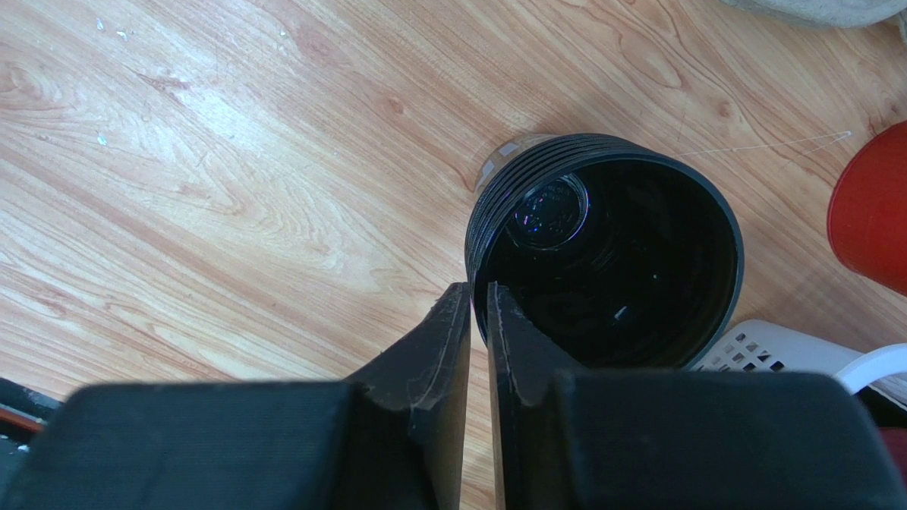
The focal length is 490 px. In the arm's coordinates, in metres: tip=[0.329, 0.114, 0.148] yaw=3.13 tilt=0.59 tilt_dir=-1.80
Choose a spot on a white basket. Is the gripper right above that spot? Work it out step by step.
White basket: at (905, 370)
Spot straight below the gripper: (446, 197)
Gap right in the image ≈ 0.196 m
Gap up in the image ≈ -0.063 m
Image right, in the arm's axes = (cos(yaw), sin(yaw)) = (cos(3.13), sin(3.13)) = (-1.000, 0.012)
Image up, in the arm's axes = (-sin(yaw), cos(yaw)) = (-0.012, -1.000)
Move = gap right × image right + gap up × image up = 0.196 × (-1.000, 0.012) + (-0.063) × (-0.012, -1.000) = (-0.195, 0.065) m
Goal = tip + move = (0.329, 0.114) + (-0.195, 0.065) = (0.134, 0.179) m
Length of the move = √((-0.195)² + 0.065²) = 0.206 m
Lined up (within 0.02 m)? 0.206 ≥ 0.02, so no
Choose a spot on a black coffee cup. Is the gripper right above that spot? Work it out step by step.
Black coffee cup: at (602, 232)
Spot straight below the gripper: (446, 197)
Gap right in the image ≈ 0.064 m
Gap up in the image ≈ -0.003 m
Image right, in the arm's axes = (cos(yaw), sin(yaw)) = (cos(3.13), sin(3.13)) = (-1.000, 0.012)
Image up, in the arm's axes = (-sin(yaw), cos(yaw)) = (-0.012, -1.000)
Move = gap right × image right + gap up × image up = 0.064 × (-1.000, 0.012) + (-0.003) × (-0.012, -1.000) = (-0.064, 0.004) m
Goal = tip + move = (0.329, 0.114) + (-0.064, 0.004) = (0.265, 0.118) m
Length of the move = √((-0.064)² + 0.004²) = 0.064 m
Lined up (within 0.02 m)? 0.064 ≥ 0.02, so no
